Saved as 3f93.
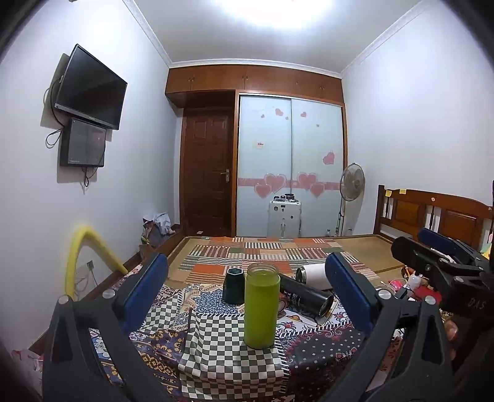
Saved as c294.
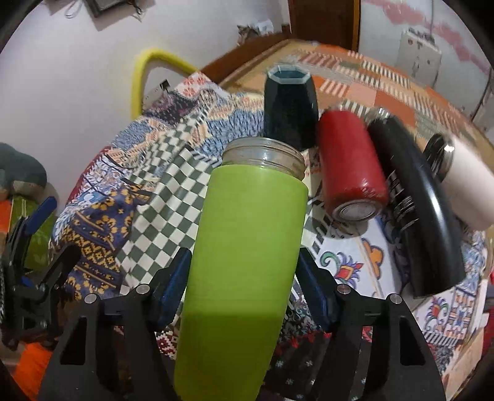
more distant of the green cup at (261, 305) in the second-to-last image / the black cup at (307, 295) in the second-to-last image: black cup
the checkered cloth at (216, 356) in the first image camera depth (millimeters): 262
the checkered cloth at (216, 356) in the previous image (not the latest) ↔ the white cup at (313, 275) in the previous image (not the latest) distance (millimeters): 334
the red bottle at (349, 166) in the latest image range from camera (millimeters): 132
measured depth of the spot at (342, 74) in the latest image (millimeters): 592
